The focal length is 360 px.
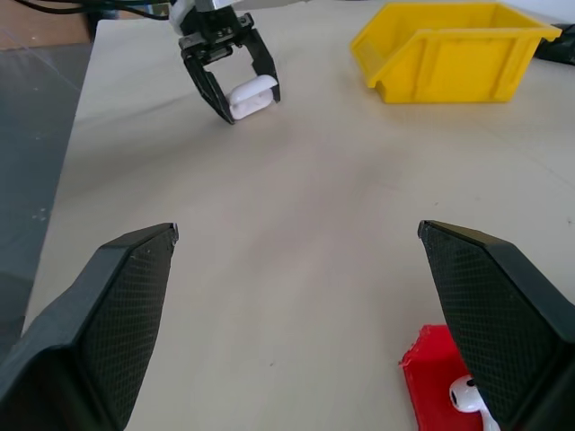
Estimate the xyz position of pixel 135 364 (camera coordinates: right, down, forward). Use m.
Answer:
(-0.030, 0.030, 0.071)

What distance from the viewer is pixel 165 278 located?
9.2 cm

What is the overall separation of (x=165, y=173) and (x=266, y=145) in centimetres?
9.4

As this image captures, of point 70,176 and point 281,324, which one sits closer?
point 281,324

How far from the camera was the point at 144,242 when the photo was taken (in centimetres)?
8.1

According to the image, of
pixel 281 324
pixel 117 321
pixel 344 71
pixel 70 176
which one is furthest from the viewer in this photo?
pixel 344 71

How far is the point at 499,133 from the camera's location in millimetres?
344

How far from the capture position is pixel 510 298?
0.07 meters

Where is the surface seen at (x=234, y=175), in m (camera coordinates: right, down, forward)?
(-0.040, -0.034, 0.296)

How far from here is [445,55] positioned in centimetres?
34.4

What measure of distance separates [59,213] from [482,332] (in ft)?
0.94

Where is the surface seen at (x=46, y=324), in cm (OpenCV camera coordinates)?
(-3.9, 1.8, 5.8)

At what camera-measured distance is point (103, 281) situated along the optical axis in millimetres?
64

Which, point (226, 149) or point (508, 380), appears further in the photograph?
point (226, 149)

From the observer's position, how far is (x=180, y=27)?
32.4cm

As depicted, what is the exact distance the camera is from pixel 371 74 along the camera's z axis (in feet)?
1.20

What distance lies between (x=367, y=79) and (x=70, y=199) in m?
0.30

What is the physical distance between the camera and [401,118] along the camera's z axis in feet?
1.20

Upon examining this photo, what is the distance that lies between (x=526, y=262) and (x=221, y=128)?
12.54 inches

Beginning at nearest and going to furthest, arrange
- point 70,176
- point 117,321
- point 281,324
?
point 117,321 → point 281,324 → point 70,176

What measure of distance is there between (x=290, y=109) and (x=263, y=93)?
3.3cm

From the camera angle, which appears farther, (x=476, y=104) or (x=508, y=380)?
(x=476, y=104)

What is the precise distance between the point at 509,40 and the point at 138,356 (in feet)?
1.35
